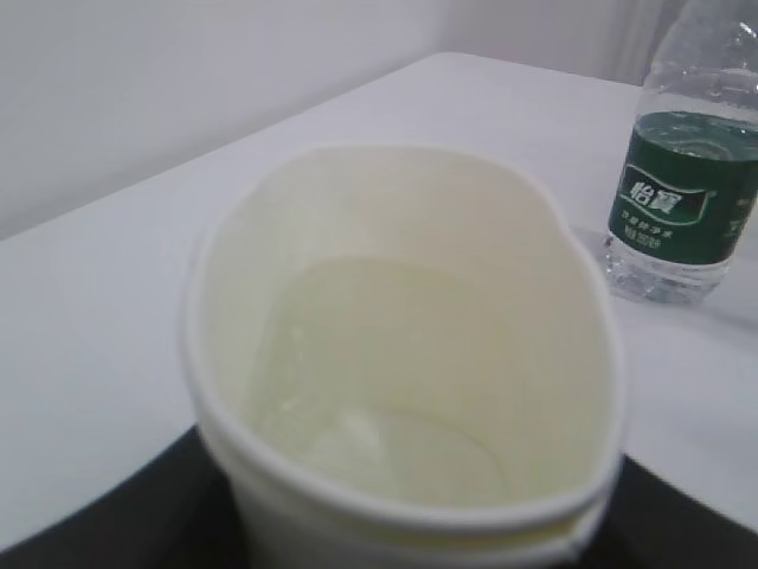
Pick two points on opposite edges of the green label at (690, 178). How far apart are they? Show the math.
Actual span ~ 6.4 cm
Endpoints: (668, 260), (707, 116)
Apparent span = sqrt((707 - 668)**2 + (260 - 116)**2) = 149 px
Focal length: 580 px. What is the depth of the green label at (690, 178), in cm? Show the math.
Depth = focal length * actual span / apparent span = 580 * 6.4 / 149 = 24.9 cm
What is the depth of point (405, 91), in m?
0.564
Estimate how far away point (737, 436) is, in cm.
22.9
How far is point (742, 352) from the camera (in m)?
0.272
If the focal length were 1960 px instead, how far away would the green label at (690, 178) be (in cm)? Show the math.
Depth = focal length * actual span / apparent span = 1960 * 6.4 / 149 = 84.2 cm
